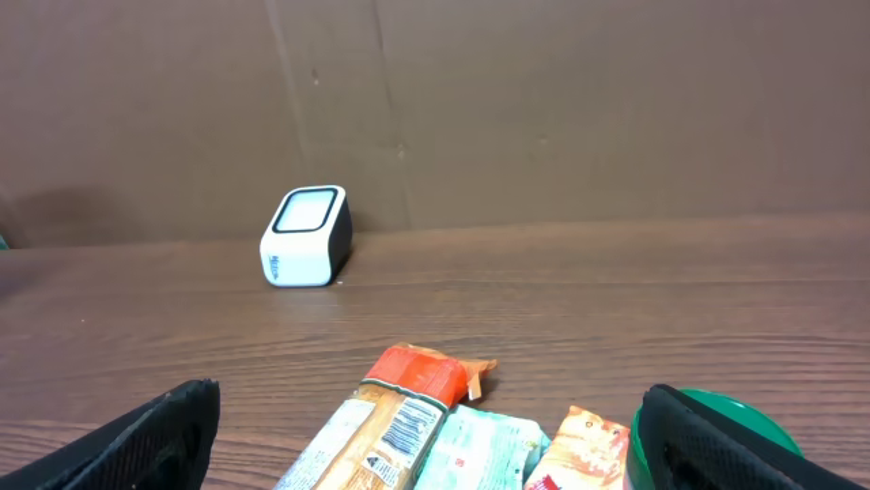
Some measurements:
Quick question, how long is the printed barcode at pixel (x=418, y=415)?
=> It comes to about 0.036 m.
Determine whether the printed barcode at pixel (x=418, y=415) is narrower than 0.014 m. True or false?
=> False
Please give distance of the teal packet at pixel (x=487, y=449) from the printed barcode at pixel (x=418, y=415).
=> Close to 0.049 m.
